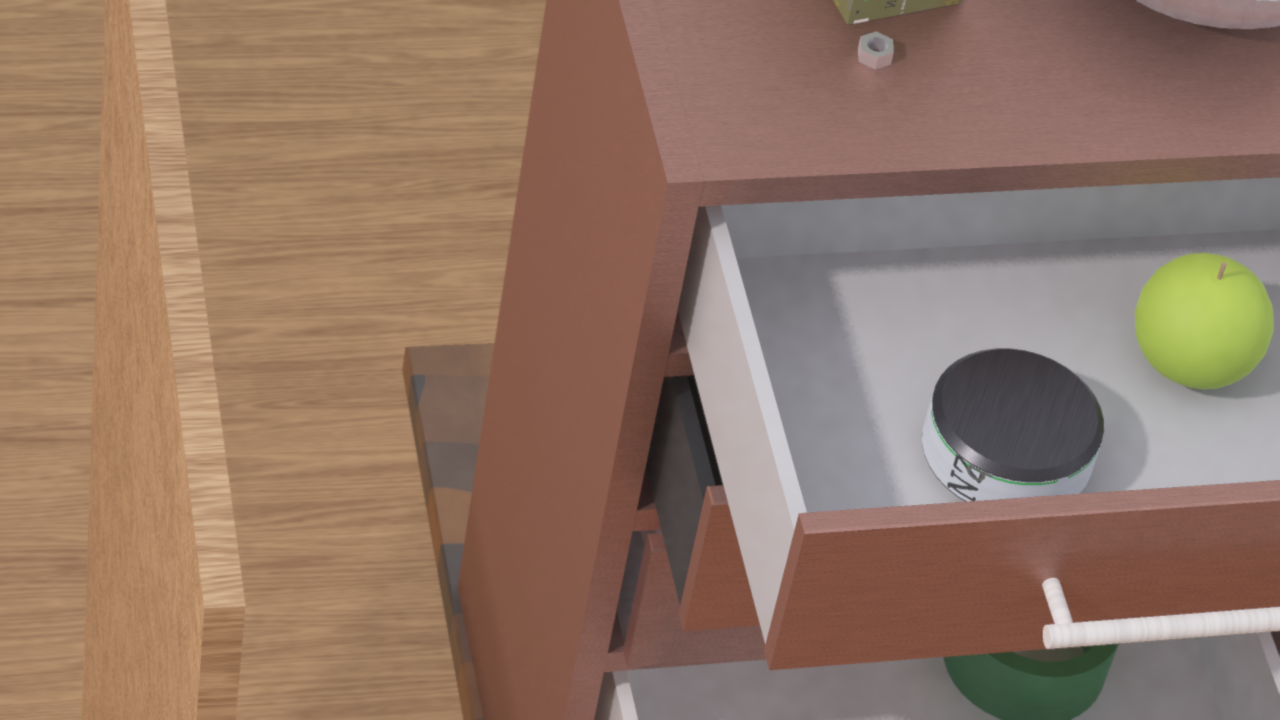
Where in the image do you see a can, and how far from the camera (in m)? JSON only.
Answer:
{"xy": [1011, 427], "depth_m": 1.820}

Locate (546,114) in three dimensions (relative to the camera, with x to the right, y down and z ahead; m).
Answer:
(-0.051, -0.133, 2.047)

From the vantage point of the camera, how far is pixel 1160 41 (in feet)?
6.200

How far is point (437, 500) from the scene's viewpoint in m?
2.457

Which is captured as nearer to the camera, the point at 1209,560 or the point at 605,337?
the point at 1209,560

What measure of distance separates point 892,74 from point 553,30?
24.1 centimetres

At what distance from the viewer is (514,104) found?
401.0 cm

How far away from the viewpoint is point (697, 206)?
1795mm

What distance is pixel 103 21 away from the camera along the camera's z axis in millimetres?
4012

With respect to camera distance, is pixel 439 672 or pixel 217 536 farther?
pixel 439 672

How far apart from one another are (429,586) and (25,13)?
0.858 meters

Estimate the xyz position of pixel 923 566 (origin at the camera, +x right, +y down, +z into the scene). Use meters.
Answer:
(0.128, 0.094, 1.710)

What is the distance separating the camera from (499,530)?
2255 millimetres

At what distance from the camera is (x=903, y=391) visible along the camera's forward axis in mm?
1874

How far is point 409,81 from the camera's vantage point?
4.012 metres

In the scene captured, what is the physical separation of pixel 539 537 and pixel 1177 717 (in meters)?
0.403

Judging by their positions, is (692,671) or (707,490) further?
(692,671)

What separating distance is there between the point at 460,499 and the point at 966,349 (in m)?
0.635
